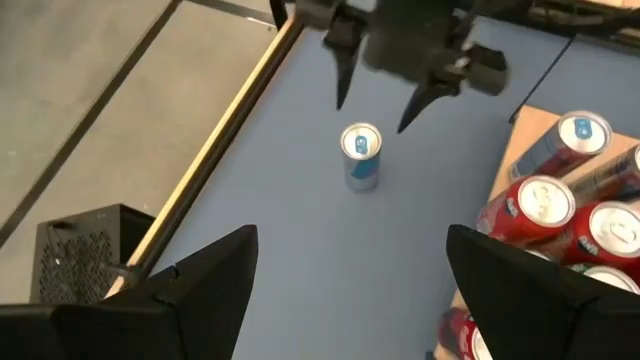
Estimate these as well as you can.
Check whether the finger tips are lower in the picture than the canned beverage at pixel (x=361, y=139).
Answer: Yes.
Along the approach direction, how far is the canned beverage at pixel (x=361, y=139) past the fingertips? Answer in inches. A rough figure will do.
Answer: About 13 in.
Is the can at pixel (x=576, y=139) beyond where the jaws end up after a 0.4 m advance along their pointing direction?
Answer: No.
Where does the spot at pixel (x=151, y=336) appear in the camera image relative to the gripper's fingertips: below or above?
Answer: Below.
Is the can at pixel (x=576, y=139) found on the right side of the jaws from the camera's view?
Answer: Yes.
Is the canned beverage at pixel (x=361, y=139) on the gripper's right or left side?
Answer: Right.
